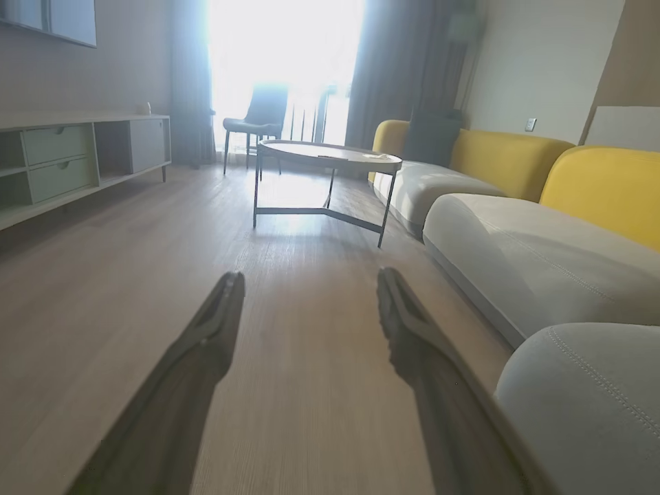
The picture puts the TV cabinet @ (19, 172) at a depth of 1.2 metres.
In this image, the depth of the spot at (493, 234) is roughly 1.2 metres.
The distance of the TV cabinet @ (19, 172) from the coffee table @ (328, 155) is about 1.2 metres.
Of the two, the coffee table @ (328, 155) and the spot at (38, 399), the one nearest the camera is the spot at (38, 399).
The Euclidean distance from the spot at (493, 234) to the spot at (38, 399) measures 1.4 metres.
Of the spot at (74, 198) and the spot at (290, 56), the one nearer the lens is the spot at (74, 198).
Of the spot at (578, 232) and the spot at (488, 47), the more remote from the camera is the spot at (488, 47).
